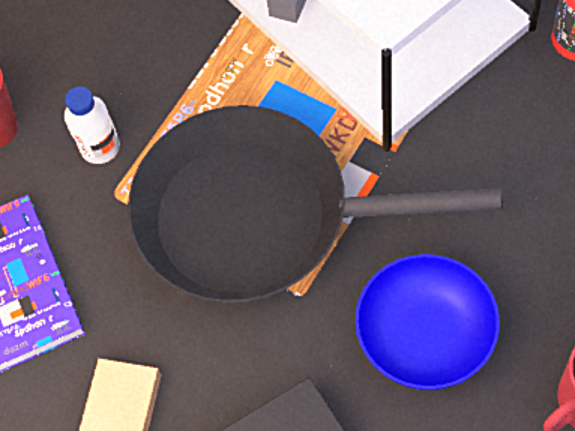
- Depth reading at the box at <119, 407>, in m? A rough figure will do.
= 1.3
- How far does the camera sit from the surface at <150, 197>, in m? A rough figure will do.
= 1.4
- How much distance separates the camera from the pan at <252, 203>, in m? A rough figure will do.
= 1.4
